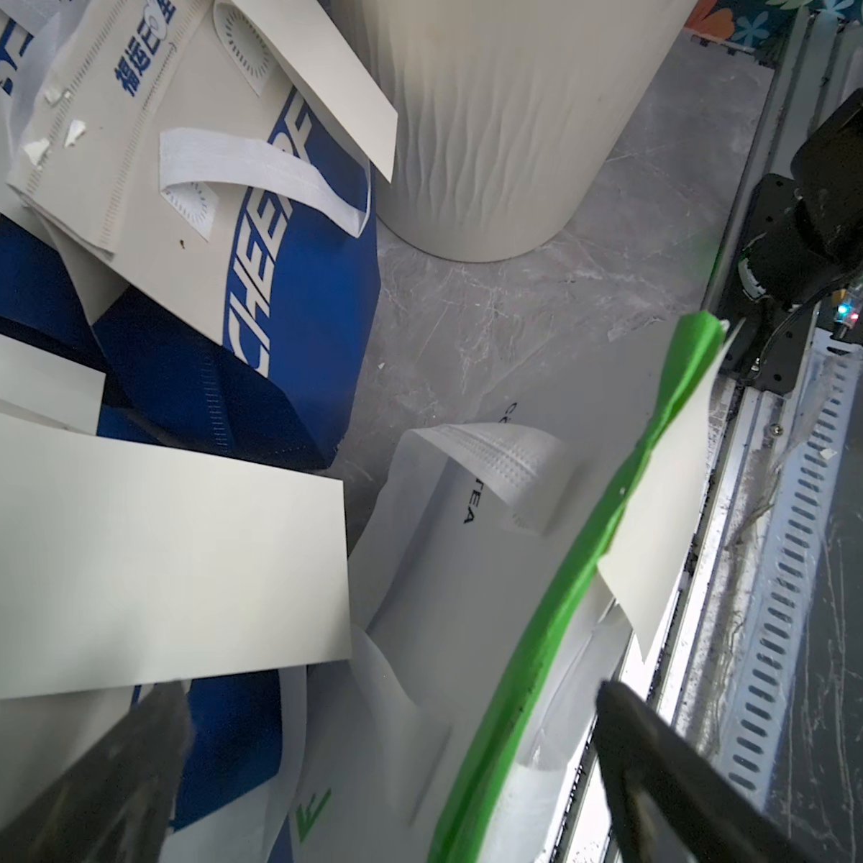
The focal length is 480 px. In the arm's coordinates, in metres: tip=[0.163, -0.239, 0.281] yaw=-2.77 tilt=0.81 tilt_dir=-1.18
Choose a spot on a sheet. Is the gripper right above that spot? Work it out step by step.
Sheet: pixel (99, 564)
Spot straight below the gripper: (408, 641)
Error right in the picture ≈ -0.093 m
Error up in the picture ≈ 0.031 m
Picture right, in the arm's axes = (cos(yaw), sin(yaw)) = (cos(-2.77), sin(-2.77)) = (-0.932, -0.363)
Picture up, in the arm's axes = (-sin(yaw), cos(yaw)) = (0.363, -0.932)
Move = error right × picture right + error up × picture up = -0.093 × (-0.932, -0.363) + 0.031 × (0.363, -0.932) = (0.098, 0.005) m
Target = tip + move = (0.163, -0.239) + (0.098, 0.005) = (0.261, -0.234) m
Length of the move = √(0.098² + 0.005²) = 0.098 m
Lined up (within 0.02 m)? 0.098 ≥ 0.02, so no
